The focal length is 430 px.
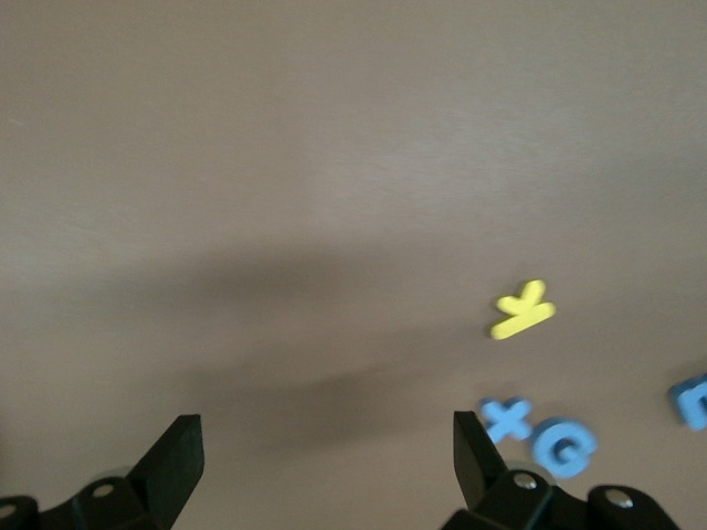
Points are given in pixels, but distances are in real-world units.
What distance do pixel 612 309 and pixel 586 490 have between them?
10.7 centimetres

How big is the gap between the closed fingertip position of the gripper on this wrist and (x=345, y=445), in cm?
9.0

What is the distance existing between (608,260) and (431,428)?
13.4 centimetres

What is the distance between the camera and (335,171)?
0.227 metres

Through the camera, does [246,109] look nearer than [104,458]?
Yes

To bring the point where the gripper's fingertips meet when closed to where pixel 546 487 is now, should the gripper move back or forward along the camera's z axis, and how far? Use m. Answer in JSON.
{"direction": "back", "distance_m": 0.062}

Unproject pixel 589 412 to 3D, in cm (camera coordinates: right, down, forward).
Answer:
(13.2, 8.2, 23.9)

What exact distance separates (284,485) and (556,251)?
7.97 inches

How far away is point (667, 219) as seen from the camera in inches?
8.92

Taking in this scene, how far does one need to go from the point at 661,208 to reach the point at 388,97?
157 millimetres

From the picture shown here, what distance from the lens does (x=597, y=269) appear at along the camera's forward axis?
230mm

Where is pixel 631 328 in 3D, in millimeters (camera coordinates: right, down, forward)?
(152, 34, 233)

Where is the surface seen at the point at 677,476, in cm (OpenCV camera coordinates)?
(18.4, 12.0, 24.2)

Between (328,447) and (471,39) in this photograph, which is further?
(328,447)

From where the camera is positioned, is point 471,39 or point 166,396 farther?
point 166,396

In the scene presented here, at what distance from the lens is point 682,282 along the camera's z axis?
0.755 feet

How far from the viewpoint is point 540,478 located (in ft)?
0.343

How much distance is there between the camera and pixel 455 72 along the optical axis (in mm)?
220

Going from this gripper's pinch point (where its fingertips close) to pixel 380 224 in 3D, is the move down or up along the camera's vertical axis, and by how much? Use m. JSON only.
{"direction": "up", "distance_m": 0.082}

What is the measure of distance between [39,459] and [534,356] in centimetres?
29.1

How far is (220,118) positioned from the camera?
0.738 ft

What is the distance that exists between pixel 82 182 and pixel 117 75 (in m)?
0.060

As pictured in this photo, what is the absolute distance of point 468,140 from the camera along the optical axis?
22.4cm

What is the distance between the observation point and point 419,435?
242 millimetres

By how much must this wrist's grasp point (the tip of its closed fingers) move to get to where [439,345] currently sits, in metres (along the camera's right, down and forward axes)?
(0.057, -0.017, 0.072)
